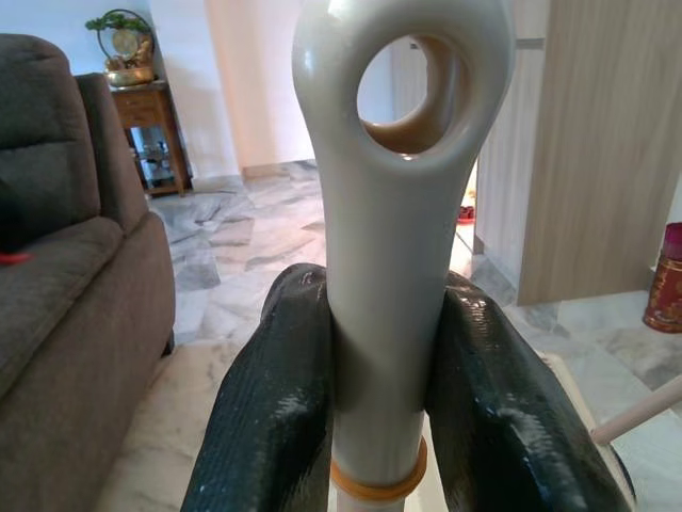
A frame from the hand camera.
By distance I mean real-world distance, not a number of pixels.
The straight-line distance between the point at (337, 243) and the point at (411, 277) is 1.3 cm.
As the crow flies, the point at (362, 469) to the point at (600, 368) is 121.5 cm.
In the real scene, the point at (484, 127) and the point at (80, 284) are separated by 92.5 cm, point to point.
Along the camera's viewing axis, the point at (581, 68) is 105.5 cm out.
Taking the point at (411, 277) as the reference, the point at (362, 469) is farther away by 2.1 cm.
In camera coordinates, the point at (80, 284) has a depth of 82.1 cm.
